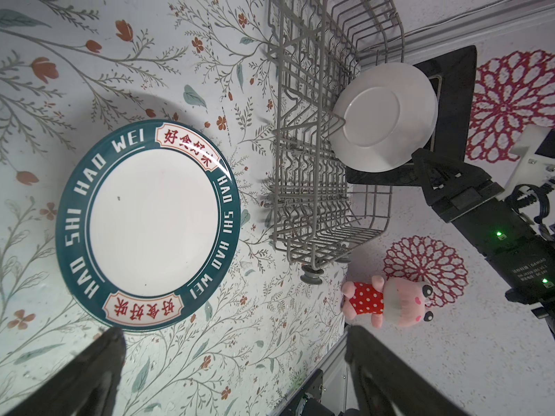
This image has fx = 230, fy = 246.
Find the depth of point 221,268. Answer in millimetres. I'd say 254 millimetres.
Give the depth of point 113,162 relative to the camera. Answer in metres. 0.162 metres, roughly.
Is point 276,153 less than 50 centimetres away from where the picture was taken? yes
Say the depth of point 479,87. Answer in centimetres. Point 479,87 sits about 57.7 centimetres away.
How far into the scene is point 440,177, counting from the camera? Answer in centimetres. Looks like 36.3 centimetres.
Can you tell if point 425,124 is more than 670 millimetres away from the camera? no
